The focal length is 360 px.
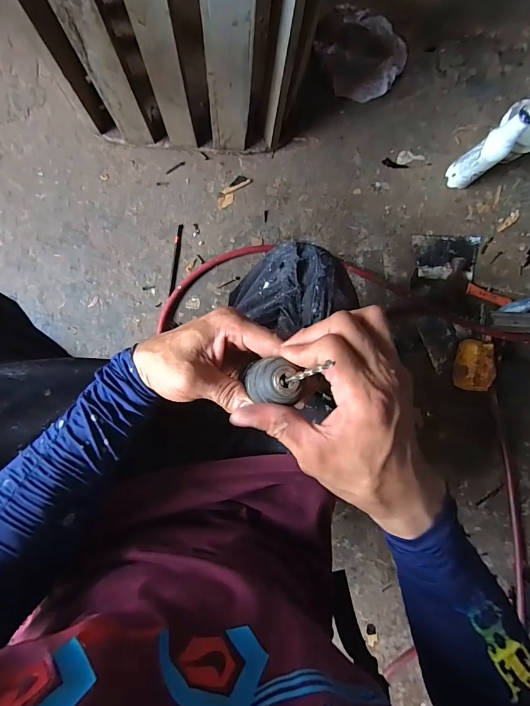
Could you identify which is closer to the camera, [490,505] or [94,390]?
[94,390]

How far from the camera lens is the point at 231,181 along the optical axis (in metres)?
0.731

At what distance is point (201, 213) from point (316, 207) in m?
0.234

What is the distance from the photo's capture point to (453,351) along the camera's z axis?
0.747 meters

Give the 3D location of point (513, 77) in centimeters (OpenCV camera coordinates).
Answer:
(53.5, -59.6, 78.7)

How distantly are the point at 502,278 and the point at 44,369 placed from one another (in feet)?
2.776

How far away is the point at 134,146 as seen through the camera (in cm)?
70.8

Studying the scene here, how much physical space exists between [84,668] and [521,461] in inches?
33.44

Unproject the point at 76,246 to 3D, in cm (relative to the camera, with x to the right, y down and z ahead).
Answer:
(-36.8, -20.9, 69.8)

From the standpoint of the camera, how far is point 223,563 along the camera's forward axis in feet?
1.025

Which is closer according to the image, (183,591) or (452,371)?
(183,591)

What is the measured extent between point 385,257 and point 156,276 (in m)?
0.466

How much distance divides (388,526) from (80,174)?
2.580 ft

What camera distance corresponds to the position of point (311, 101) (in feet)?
2.420

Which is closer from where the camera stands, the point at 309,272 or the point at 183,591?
the point at 183,591

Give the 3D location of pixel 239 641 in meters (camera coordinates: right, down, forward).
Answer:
(-0.017, 0.195, 0.249)

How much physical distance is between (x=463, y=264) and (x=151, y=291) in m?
0.628

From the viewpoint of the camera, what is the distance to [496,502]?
759 millimetres

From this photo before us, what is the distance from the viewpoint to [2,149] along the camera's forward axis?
2.242 feet

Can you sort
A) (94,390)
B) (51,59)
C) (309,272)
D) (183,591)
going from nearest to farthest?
(183,591) → (94,390) → (309,272) → (51,59)

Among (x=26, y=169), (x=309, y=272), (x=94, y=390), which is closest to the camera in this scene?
(x=94, y=390)

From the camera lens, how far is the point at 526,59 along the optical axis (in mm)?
787

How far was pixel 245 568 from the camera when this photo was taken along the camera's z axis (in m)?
0.311
